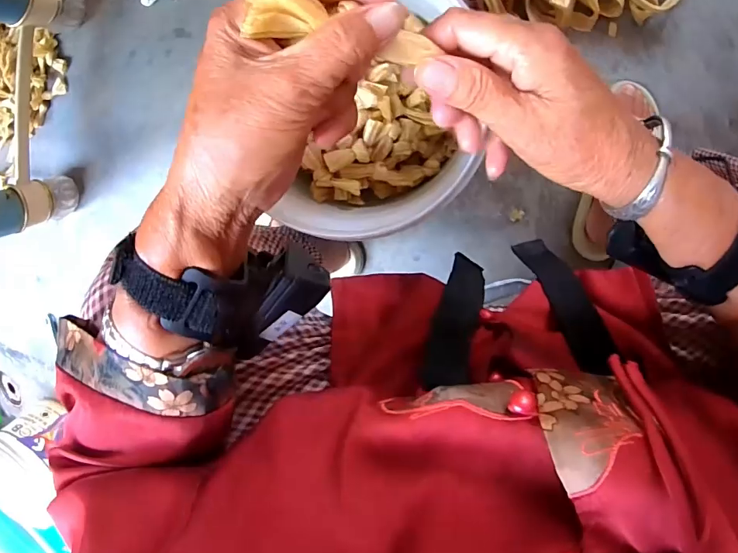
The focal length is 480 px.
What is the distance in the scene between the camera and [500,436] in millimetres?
201

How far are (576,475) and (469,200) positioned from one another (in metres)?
0.507

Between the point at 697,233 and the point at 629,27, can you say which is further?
the point at 629,27

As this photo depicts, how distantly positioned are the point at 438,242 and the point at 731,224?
0.510 metres

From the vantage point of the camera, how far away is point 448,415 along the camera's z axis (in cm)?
20.8

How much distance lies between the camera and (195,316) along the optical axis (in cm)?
20.7

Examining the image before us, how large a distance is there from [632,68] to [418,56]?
550 mm

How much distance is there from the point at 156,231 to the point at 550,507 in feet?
0.679

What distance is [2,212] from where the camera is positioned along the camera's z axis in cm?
55.5

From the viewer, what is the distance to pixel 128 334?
0.682ft

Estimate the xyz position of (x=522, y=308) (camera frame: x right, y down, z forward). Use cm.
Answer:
(11.5, 2.6, 34.7)

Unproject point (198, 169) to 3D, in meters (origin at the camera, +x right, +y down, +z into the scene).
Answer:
(-0.067, -0.041, 0.175)

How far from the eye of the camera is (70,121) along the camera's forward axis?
0.693 m

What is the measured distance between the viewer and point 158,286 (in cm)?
19.7

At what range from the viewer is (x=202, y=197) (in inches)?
7.12

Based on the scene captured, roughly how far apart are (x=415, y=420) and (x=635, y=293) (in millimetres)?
227

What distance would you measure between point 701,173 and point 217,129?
0.219 metres

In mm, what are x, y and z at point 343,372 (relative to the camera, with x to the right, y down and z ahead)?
(-19, 73, 358)

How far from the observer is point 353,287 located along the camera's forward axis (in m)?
0.411
